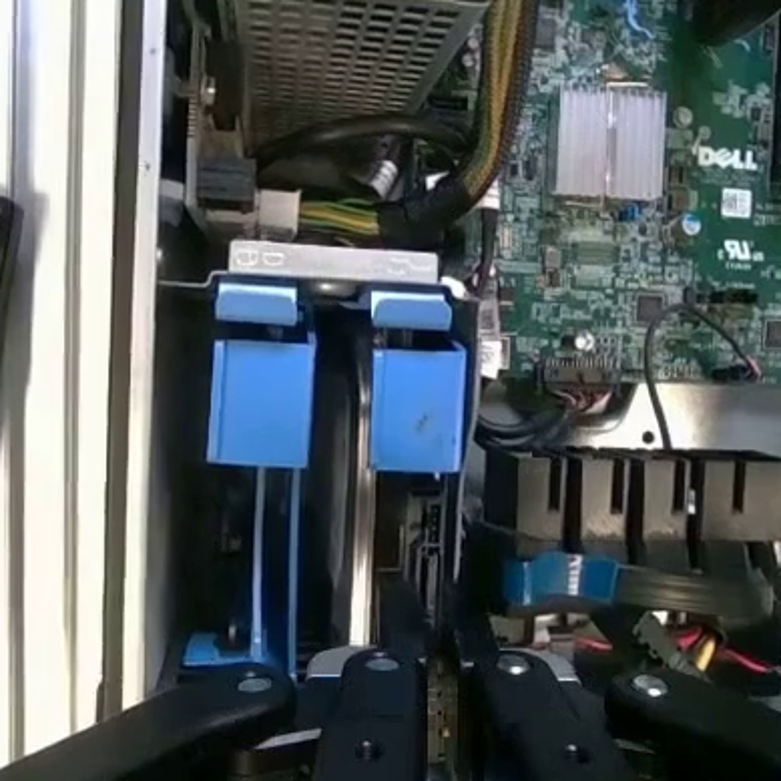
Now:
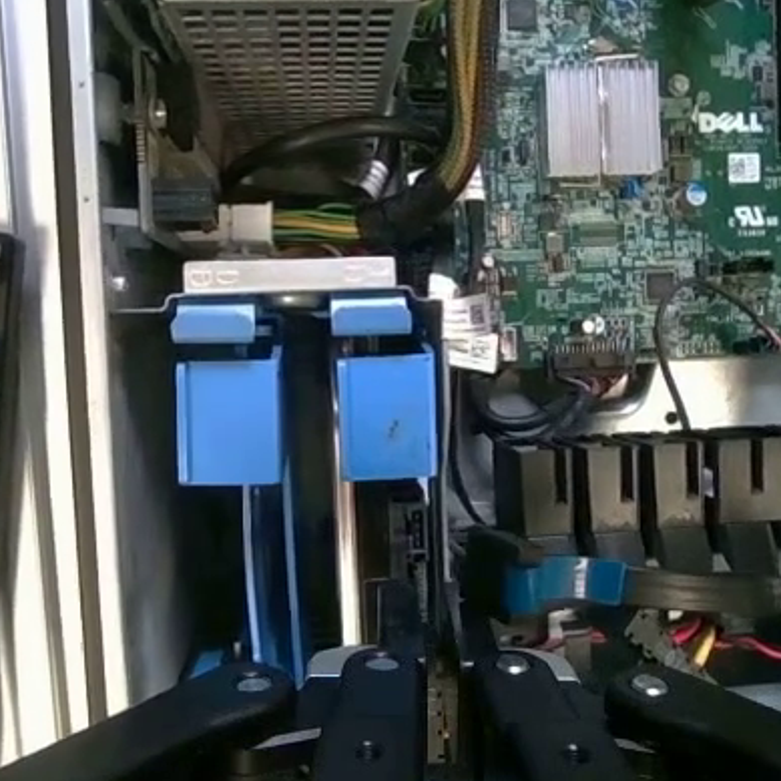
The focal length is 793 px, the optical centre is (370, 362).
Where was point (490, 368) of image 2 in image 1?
[492, 373]
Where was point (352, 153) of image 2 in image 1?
[367, 151]
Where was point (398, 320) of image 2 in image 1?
[438, 316]
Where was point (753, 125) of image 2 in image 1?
[748, 163]
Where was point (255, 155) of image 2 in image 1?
[283, 143]
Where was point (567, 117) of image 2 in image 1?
[576, 137]
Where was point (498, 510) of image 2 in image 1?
[487, 515]
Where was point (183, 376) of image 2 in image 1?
[221, 353]
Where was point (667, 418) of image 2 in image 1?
[644, 437]
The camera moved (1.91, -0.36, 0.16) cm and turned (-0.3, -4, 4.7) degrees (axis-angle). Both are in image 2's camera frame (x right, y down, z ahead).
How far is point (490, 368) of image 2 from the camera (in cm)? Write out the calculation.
In image 1: (492, 373)
Lens distortion: small
Corrected for the turn = (492, 373) rotated by (0.3, 4, -4.7) degrees = (550, 357)
Disparity in x = 550 − 490 = 60 px
Pixels from centre = 550 − 370 = 180 px
Depth = (focal length × move right − pixels from centre × move ahead) ÷ disparity = (793 × 1.91 − 180 × 0.16) ÷ 60 = (1514.63 − 28.8) ÷ 60 = 1485.83 ÷ 60 = 24.8 cm
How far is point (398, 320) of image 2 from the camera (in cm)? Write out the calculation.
In image 1: (438, 316)
Lens distortion: small
Corrected for the turn = (438, 316) rotated by (0.3, 4, -4.7) degrees = (490, 304)
Disparity in x = 490 − 398 = 92 px
Pixels from centre = 490 − 370 = 120 px
Depth = (focal length × move right − pixels from centre × move ahead) ÷ disparity = (793 × 1.91 − 120 × 0.16) ÷ 92 = (1514.63 − 19.2) ÷ 92 = 1495.43 ÷ 92 = 16.3 cm
